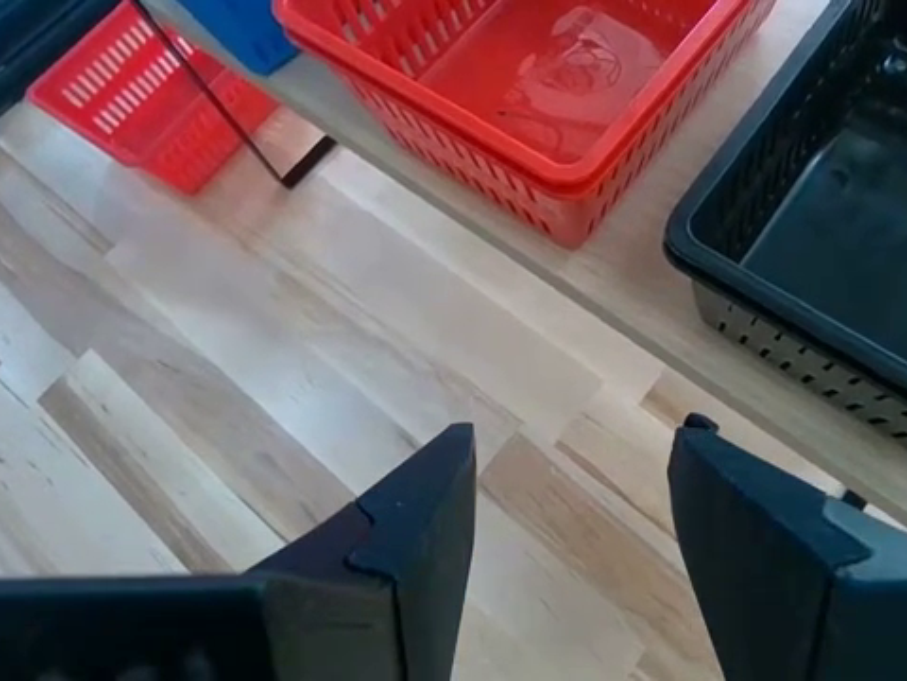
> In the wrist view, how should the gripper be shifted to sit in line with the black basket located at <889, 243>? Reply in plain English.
10.6 cm right and 1.8 cm up in the end effector's frame.
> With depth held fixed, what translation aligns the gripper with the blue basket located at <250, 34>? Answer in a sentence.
Go 11.5 cm left and 8.5 cm up.
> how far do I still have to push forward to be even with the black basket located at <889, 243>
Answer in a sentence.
The black basket located at <889, 243> is 9.4 cm ahead.
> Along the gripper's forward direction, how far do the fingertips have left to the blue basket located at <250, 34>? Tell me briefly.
16.5 cm in the pointing direction.
